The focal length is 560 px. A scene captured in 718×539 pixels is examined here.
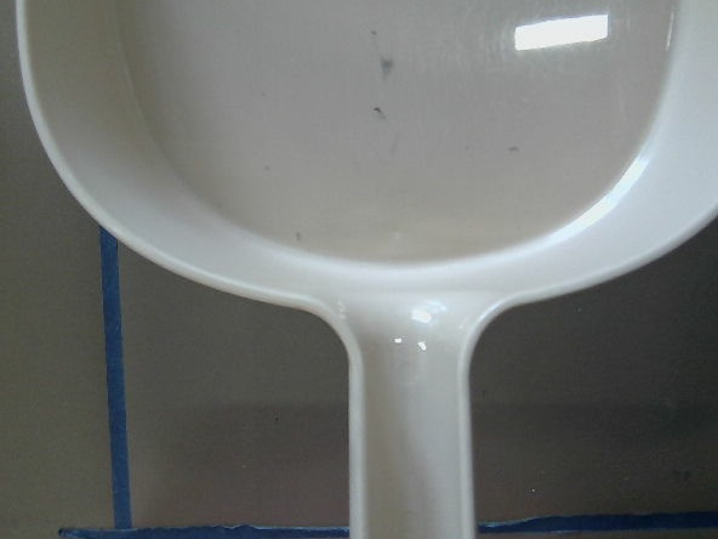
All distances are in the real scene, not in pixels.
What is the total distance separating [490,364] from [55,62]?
0.841 feet

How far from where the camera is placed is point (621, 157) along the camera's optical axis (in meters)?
0.193

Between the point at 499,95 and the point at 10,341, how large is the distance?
0.306 m

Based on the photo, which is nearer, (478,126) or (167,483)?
(478,126)

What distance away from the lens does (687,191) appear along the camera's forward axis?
174mm

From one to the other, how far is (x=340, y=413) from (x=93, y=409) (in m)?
0.145

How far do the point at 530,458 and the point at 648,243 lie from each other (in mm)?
200

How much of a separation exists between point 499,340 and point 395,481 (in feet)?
0.676

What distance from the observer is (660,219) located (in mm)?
173

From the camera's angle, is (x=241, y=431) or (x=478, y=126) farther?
(x=241, y=431)

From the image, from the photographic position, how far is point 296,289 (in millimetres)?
161

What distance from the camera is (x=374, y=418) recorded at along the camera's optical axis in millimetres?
138

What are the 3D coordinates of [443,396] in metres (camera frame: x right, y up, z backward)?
(0.020, -0.031, -0.136)

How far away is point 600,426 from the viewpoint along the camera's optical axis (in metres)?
0.325

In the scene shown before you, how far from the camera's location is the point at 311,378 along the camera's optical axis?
0.329 metres

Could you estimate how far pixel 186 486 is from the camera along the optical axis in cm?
33.2

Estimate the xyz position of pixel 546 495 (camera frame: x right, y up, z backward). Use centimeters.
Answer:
(11.0, -13.3, -32.7)

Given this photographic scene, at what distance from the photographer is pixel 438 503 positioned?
0.130m

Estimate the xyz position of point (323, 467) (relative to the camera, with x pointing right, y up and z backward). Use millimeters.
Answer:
(-21, -116, -330)

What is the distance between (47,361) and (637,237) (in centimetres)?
31.9
